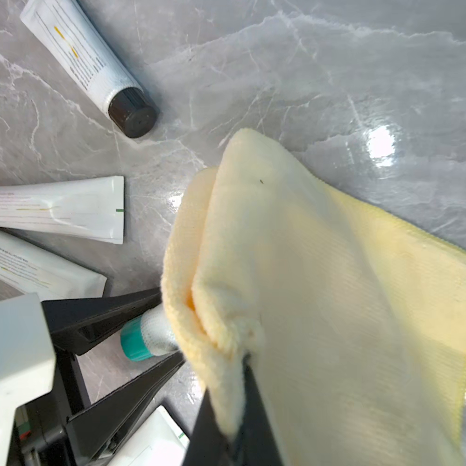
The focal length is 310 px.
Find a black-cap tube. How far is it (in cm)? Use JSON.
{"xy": [80, 56], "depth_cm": 22.6}
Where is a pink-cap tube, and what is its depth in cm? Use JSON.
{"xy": [50, 208], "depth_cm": 25.4}
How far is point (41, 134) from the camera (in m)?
0.280
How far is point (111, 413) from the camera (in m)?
0.181
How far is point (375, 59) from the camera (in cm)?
18.2
